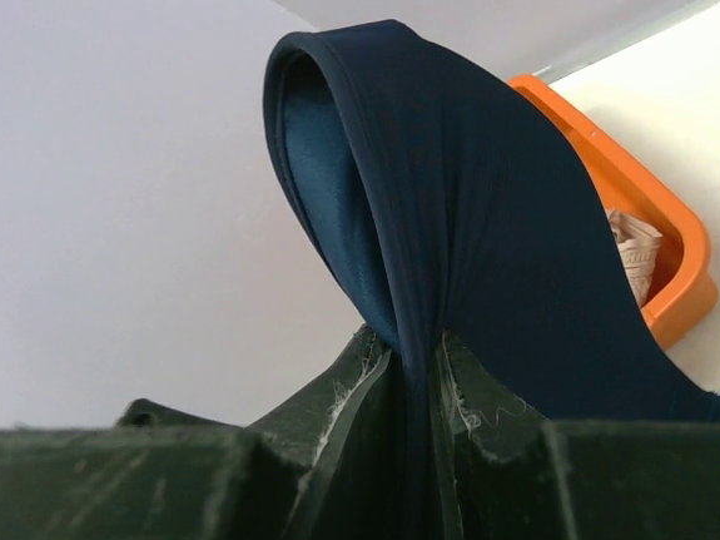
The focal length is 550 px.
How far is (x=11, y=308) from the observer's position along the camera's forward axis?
58.3 cm

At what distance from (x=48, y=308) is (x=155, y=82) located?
0.292 meters

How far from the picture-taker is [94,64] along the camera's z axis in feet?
2.140

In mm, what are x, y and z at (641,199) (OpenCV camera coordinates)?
(243, -61, 444)

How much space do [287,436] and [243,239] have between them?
66.3cm

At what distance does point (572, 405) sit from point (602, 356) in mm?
20

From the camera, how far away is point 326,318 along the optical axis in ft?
2.524

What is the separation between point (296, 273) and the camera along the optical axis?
75.5 centimetres

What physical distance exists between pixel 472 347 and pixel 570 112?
474 mm

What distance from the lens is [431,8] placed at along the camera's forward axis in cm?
72.0

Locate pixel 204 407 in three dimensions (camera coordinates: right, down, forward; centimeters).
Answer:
(-18.3, 16.4, 67.1)

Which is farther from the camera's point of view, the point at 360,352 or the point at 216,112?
the point at 216,112

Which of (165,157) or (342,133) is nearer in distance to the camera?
(342,133)

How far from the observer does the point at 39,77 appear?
2.036 ft

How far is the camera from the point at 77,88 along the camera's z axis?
0.639m

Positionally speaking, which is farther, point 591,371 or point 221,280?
point 221,280

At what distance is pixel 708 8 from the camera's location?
1.821ft

